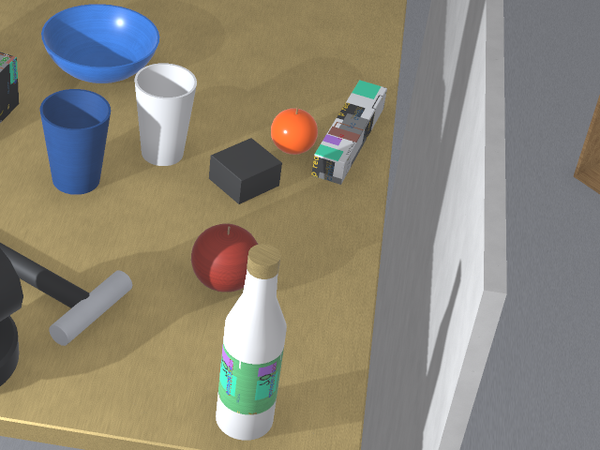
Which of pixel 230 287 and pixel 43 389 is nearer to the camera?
pixel 43 389

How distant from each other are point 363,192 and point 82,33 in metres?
0.481

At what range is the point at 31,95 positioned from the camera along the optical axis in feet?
5.555

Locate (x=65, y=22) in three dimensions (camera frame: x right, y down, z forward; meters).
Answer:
(-0.329, -0.284, 1.763)

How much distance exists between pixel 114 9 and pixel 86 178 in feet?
1.152

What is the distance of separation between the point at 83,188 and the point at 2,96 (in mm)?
185

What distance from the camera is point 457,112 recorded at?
1.582 meters

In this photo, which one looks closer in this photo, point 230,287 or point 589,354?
point 230,287

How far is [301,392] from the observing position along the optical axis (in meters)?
1.347

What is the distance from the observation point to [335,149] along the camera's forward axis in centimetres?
161.5

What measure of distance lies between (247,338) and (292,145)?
47.9 cm

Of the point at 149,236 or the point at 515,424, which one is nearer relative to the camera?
the point at 149,236

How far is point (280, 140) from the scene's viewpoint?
1627 millimetres

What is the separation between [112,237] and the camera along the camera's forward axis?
4.916ft

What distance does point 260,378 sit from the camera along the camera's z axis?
1230 mm

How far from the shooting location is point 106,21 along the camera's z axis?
1.788 m

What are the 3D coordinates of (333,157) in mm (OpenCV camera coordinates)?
(42, -85, 1602)

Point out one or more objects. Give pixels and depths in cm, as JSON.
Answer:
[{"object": "bowl", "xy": [100, 41], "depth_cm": 178.8}, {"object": "hammer", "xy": [70, 295], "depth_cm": 138.6}]
